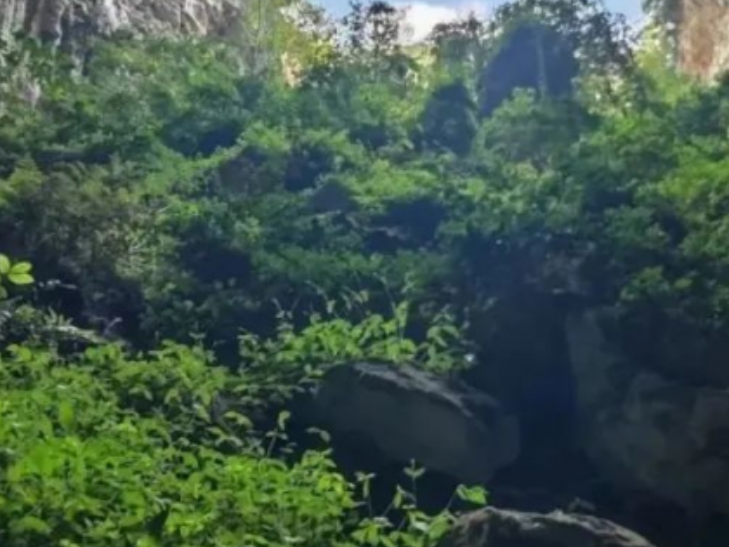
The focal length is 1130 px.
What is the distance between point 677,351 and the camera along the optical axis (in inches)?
266

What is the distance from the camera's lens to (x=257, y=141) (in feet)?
37.7

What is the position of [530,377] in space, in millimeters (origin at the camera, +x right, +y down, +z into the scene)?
(1137, 712, 7672)

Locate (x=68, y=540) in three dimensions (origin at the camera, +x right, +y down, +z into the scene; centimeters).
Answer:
(-117, 106, 472)

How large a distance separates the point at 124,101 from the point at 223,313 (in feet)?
12.9

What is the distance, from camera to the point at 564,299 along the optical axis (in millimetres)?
7702

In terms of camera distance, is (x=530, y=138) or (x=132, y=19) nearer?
(x=530, y=138)

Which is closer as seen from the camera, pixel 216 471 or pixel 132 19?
pixel 216 471

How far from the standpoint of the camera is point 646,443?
6317 mm

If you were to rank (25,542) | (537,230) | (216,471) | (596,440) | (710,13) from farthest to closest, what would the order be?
1. (710,13)
2. (537,230)
3. (596,440)
4. (216,471)
5. (25,542)

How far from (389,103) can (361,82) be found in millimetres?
644

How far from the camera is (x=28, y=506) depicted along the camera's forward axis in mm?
4952

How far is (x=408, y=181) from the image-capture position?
34.7 ft

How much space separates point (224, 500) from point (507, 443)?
232 centimetres

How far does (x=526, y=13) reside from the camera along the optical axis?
14.0m

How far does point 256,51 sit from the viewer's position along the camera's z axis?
19.0 m

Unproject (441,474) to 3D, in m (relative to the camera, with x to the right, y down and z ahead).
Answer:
(0.48, 1.22, 6.91)

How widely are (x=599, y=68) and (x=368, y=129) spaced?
3229 mm

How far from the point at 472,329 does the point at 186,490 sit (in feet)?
10.5

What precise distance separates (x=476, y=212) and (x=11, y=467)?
15.6 feet

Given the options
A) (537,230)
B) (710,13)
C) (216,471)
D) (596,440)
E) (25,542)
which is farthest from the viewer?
(710,13)

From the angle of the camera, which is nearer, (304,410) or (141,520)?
(141,520)

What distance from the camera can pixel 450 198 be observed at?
10.0 m
